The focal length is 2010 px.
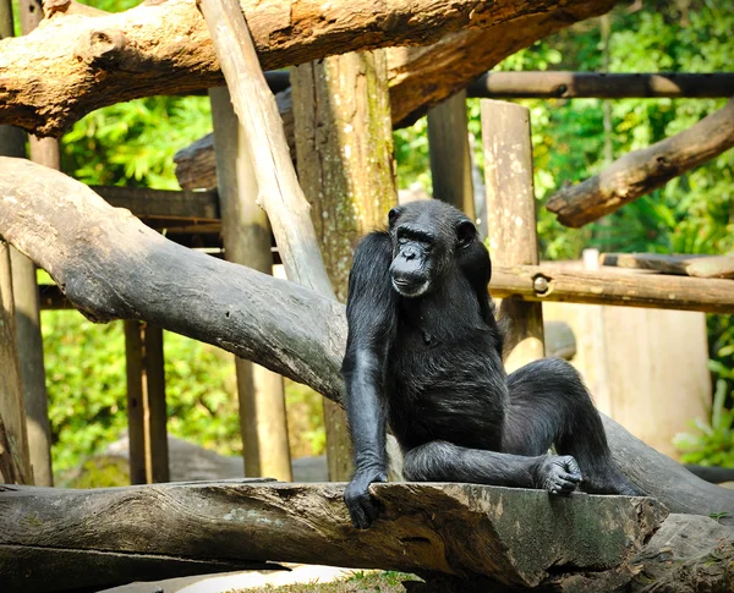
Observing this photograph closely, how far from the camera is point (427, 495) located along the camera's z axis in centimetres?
518

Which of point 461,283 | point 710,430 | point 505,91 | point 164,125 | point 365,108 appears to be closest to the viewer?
point 461,283

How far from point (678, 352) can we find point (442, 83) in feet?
40.5

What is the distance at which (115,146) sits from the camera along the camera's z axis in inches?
1180

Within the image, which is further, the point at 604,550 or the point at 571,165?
the point at 571,165

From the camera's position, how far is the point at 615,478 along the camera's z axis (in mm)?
7629

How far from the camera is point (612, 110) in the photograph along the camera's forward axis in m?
31.6

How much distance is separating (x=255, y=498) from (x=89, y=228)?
10.00ft

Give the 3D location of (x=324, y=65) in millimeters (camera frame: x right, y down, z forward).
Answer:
(-244, -1339, 11648)

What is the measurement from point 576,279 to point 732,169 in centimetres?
1545

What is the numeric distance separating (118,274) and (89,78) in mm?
1104

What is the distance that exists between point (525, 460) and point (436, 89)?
27.3ft

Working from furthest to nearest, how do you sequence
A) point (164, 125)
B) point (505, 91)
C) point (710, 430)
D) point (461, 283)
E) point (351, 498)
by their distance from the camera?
1. point (164, 125)
2. point (710, 430)
3. point (505, 91)
4. point (461, 283)
5. point (351, 498)

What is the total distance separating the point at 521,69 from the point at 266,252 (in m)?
17.0

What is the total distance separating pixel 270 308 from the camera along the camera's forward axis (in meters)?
8.41

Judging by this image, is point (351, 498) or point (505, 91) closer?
point (351, 498)

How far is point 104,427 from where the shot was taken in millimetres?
29531

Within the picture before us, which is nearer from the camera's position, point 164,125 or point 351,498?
point 351,498

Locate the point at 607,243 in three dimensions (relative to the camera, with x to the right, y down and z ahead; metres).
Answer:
(3.83, -0.84, 32.06)

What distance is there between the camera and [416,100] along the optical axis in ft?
46.9

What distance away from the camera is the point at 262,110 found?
32.7 ft

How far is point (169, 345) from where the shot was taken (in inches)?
1131

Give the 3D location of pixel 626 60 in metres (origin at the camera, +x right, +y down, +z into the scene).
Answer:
(3.98, -3.61, 30.77)
